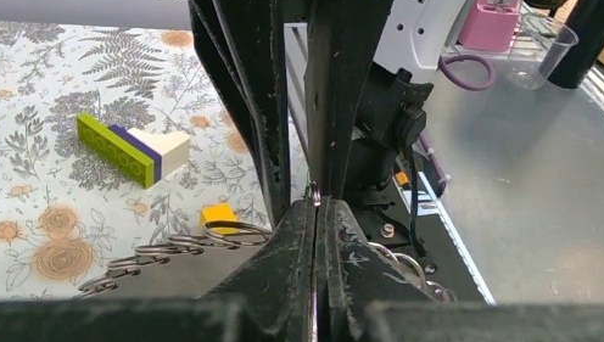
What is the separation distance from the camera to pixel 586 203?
2.024 ft

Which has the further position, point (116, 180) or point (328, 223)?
point (116, 180)

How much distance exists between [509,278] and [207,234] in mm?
296

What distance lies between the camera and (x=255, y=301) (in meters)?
0.08

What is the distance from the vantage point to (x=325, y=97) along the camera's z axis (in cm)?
14.8

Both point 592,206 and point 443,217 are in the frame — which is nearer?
point 443,217

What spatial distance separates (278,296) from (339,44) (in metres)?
0.08

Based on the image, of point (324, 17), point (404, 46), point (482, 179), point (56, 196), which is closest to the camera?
point (324, 17)

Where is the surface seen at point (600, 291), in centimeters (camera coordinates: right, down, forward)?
(30.5, 12.3, 52.0)

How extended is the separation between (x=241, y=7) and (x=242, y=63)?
15mm

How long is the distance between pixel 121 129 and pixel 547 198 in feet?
1.58

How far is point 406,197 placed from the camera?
563 mm

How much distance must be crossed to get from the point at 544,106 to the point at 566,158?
12.0cm

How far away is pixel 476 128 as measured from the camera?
27.15 inches

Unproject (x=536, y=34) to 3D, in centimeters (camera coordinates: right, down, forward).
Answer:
(43.6, -25.3, 93.4)

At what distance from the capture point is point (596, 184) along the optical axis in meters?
0.65

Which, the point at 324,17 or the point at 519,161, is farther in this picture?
the point at 519,161

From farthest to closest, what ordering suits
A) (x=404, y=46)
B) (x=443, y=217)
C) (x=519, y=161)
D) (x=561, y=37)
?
1. (x=561, y=37)
2. (x=519, y=161)
3. (x=443, y=217)
4. (x=404, y=46)

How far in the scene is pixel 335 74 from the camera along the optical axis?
14.2 centimetres

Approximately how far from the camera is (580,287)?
518 millimetres

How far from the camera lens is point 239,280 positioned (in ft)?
0.28

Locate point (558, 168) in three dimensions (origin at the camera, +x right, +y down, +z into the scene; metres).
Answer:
(0.332, -0.003, 0.658)

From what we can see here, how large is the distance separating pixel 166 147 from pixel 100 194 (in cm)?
7.2
